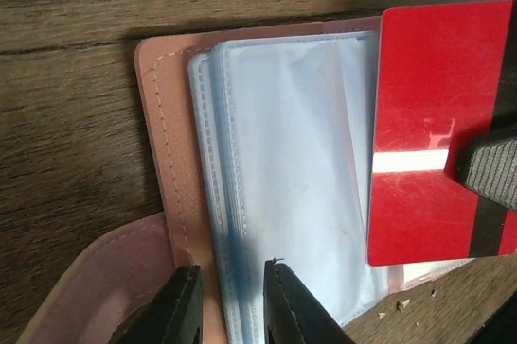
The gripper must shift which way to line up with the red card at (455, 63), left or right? right
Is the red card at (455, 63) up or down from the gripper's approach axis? up
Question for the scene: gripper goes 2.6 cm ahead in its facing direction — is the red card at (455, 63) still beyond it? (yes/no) yes
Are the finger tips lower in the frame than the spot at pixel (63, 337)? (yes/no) no
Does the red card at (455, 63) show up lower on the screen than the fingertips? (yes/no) no
